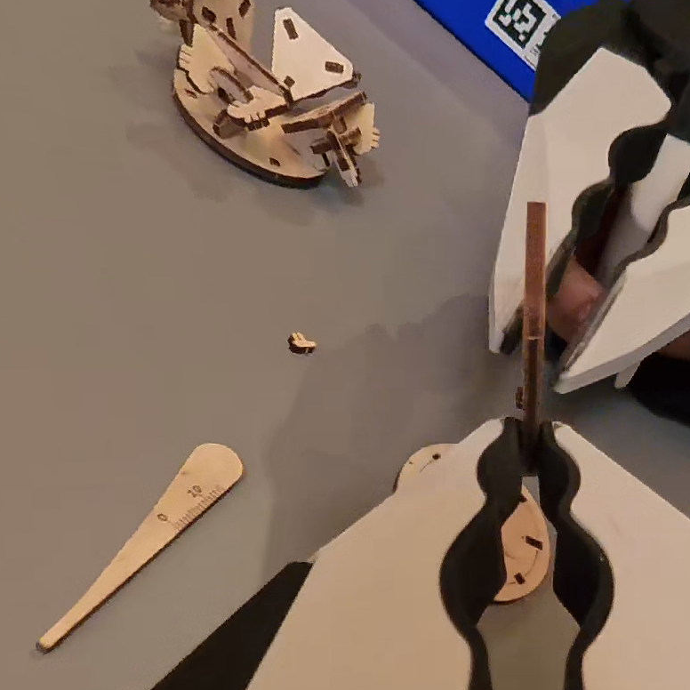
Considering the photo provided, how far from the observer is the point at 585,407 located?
0.271 m

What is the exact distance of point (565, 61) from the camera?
0.192 m

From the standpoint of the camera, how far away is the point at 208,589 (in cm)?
15.9

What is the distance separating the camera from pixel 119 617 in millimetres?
148

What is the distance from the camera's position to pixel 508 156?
385 millimetres

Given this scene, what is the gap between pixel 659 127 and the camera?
17.9 centimetres

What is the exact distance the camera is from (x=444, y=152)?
1.149ft
